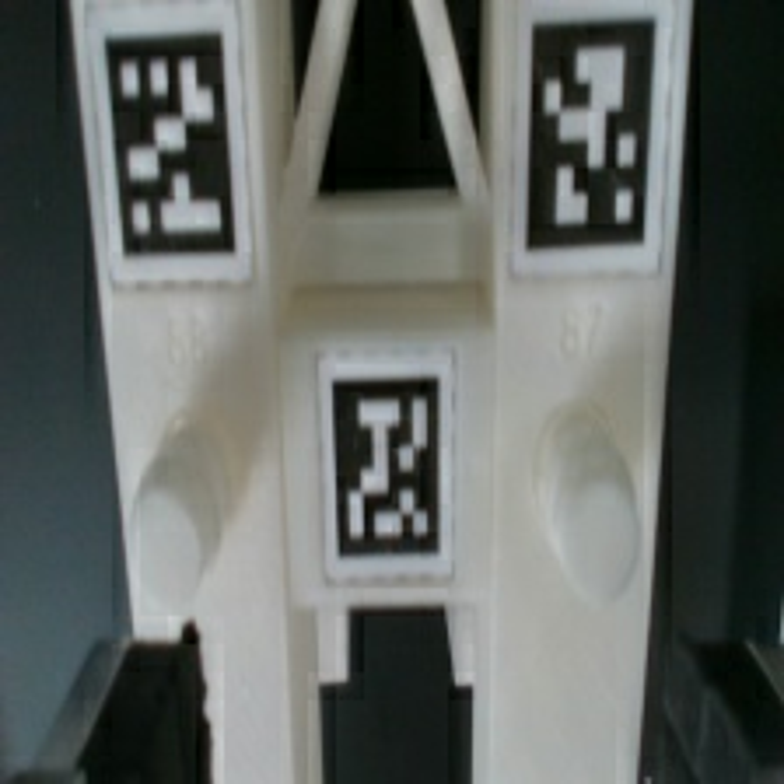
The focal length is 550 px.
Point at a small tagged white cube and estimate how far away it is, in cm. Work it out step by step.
Location: (386, 421)
Edge pixels: (323, 465), (453, 465)
Size in the image = 453 − 323 = 130 px
True size ≈ 2.3 cm
Distance = focal length × true size ÷ size in the image = 550 × 2.3 ÷ 130 = 9.7 cm
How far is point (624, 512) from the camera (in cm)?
8.3
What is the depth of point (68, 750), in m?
0.066
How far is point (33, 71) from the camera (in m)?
0.185
